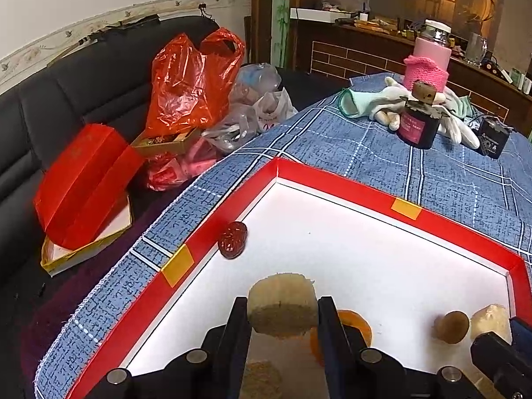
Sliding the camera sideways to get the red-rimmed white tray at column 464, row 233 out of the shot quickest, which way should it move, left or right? left
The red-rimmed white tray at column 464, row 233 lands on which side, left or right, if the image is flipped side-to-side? left
